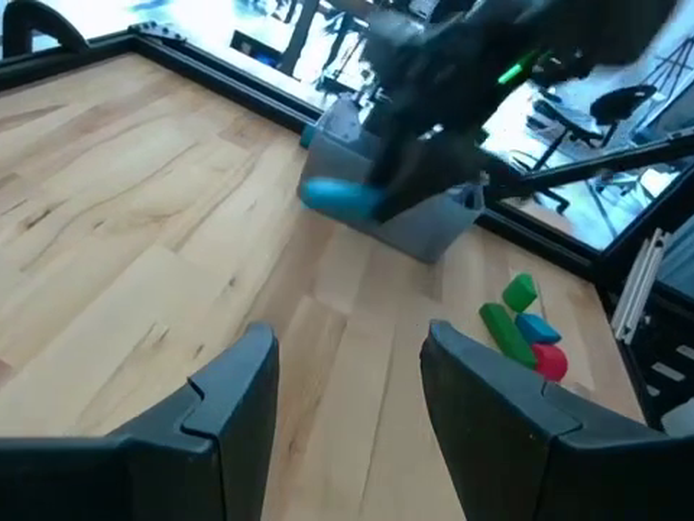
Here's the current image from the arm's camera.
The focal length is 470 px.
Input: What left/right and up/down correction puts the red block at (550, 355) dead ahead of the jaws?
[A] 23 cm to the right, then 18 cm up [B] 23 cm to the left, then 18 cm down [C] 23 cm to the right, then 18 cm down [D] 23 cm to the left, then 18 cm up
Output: C
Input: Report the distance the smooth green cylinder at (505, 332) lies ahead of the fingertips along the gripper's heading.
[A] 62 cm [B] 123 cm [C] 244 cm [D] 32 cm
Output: D
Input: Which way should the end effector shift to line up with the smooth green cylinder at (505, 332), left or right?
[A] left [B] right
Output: B
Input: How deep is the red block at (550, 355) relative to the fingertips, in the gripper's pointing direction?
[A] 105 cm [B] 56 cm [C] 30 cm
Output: C
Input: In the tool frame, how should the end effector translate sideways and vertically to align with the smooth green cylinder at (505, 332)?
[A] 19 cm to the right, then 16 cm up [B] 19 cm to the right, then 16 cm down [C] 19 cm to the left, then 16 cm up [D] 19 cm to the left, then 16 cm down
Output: B
